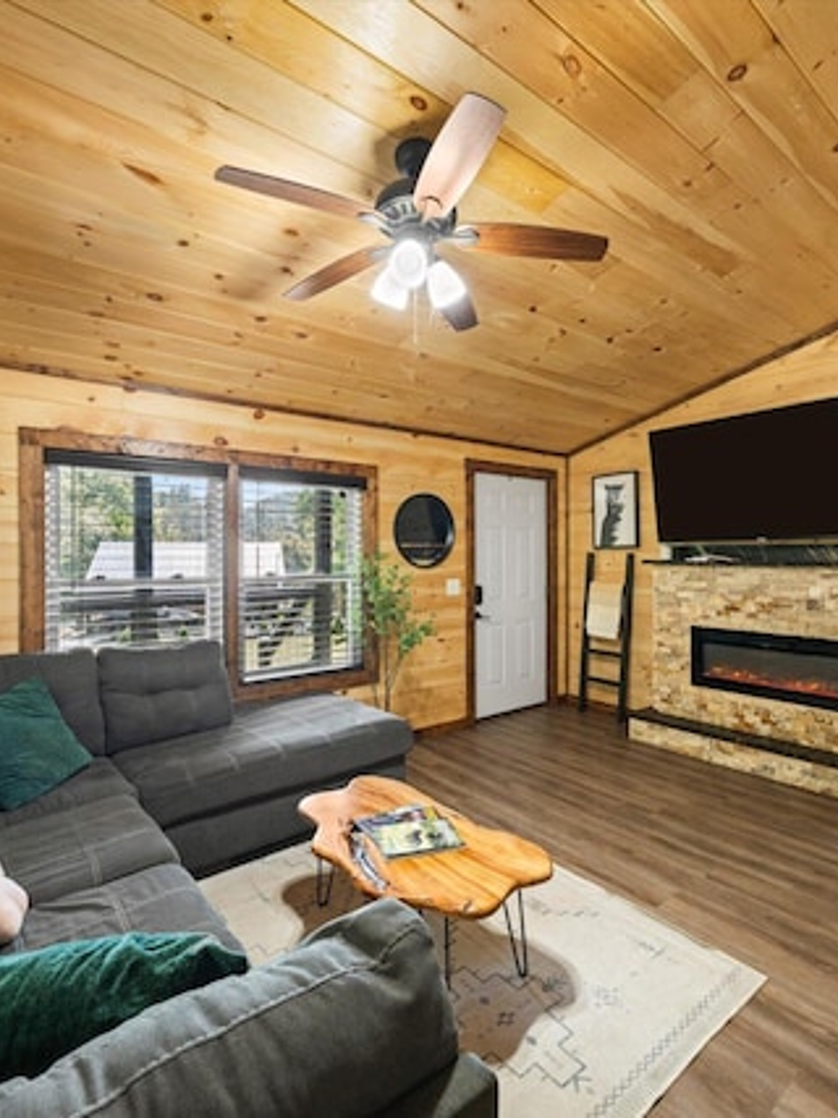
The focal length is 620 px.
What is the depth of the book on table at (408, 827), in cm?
218.8
